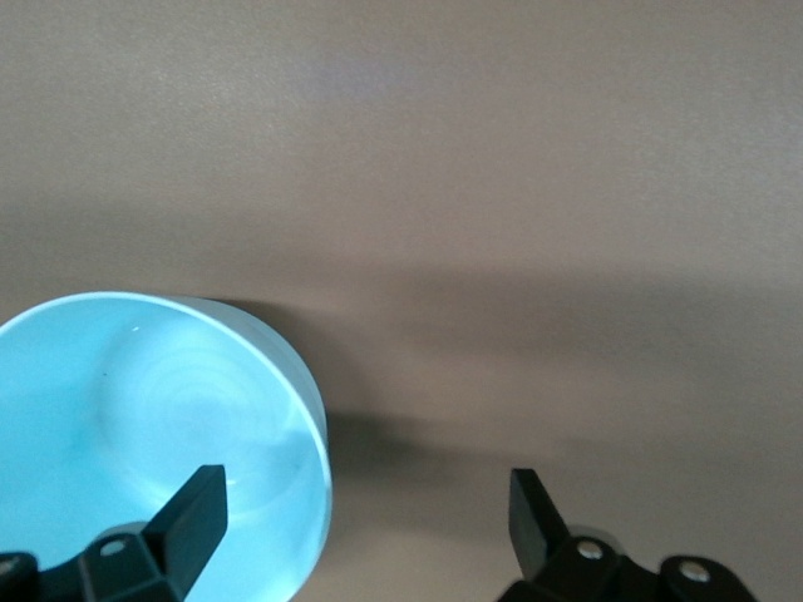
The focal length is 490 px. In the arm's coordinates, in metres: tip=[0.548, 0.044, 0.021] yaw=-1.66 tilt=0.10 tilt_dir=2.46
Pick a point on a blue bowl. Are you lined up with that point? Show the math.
Blue bowl: at (129, 389)
Spot straight below the gripper: (379, 443)
Offset right in the picture ≈ -0.096 m
Offset up in the picture ≈ 0.023 m
Picture right, in the arm's axes = (cos(yaw), sin(yaw)) = (cos(-1.66), sin(-1.66)) = (-0.089, -0.996)
Picture up, in the arm's axes = (-sin(yaw), cos(yaw)) = (0.996, -0.089)
Move = offset right * picture right + offset up * picture up = -0.096 * (-0.089, -0.996) + 0.023 * (0.996, -0.089) = (0.031, 0.094) m
Goal = tip + move = (0.548, 0.044) + (0.031, 0.094) = (0.579, 0.138) m
Distance to move = sqrt(0.031^2 + 0.094^2) = 0.099 m
Lined up (within 0.02 m)? 0.099 >= 0.02, so no
